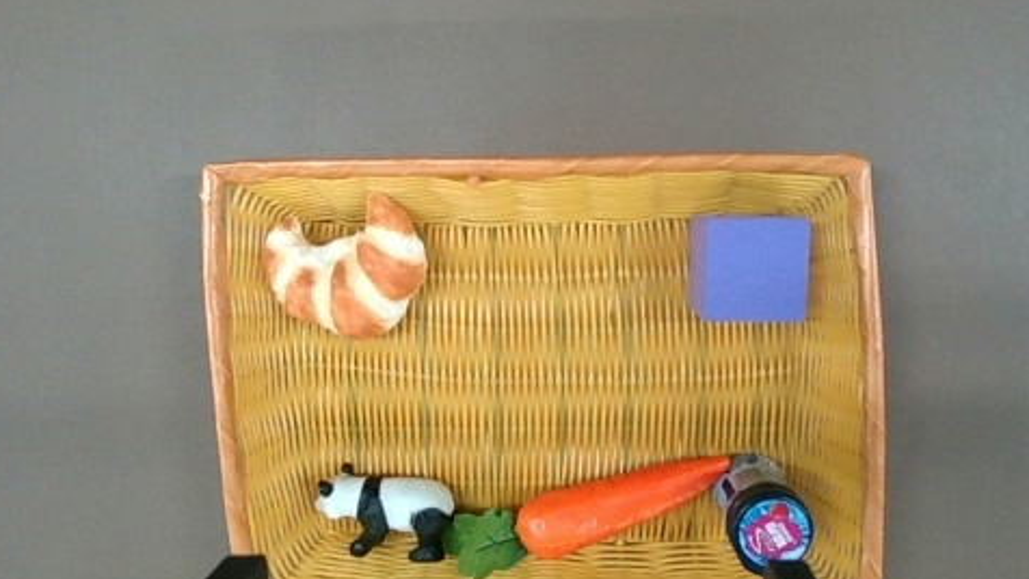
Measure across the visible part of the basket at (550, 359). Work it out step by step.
Physical size ≈ 39.3 cm
Edge pixels: (214, 397), (882, 388)
Size in pixels = √((882 − 214)² + (397 − 388)²) = 668 px
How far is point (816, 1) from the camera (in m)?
0.536
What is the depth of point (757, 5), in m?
0.537
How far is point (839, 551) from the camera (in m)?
0.514
